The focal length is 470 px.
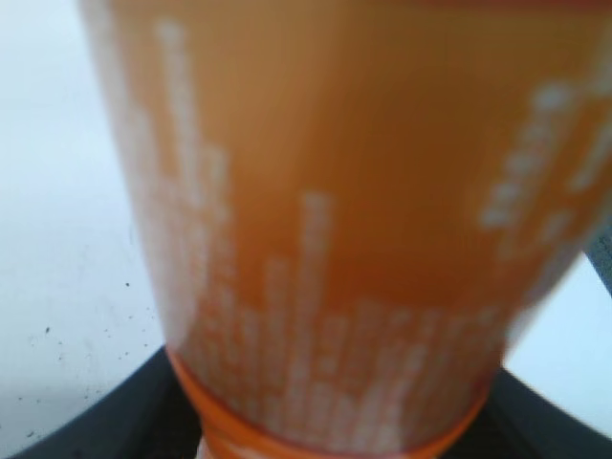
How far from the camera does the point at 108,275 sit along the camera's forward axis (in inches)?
7.39

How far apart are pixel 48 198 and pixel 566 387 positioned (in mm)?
243

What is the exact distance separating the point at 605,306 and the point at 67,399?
240mm

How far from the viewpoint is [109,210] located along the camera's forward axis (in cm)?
21.2

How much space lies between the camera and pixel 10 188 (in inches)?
8.57

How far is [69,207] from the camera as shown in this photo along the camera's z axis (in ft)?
0.696

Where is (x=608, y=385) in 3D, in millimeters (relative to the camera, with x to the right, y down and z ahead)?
(131, 75, 206)

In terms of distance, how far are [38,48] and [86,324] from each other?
0.726 feet

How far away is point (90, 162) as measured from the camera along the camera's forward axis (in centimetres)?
23.4

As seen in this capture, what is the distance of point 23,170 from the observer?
22.7 centimetres

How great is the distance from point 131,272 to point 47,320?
0.109 feet

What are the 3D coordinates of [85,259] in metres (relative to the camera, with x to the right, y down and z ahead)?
(-0.090, 0.019, 0.193)

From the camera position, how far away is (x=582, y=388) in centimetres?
20.4

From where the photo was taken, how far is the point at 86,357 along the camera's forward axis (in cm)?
16.4

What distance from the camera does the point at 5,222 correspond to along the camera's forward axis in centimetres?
20.4

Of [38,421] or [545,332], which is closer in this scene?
[38,421]

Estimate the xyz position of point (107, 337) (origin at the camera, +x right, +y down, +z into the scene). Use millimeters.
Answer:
(-71, 44, 170)

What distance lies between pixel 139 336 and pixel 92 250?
1.88 inches

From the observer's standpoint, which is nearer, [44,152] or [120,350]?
[120,350]

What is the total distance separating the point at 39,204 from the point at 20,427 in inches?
3.96
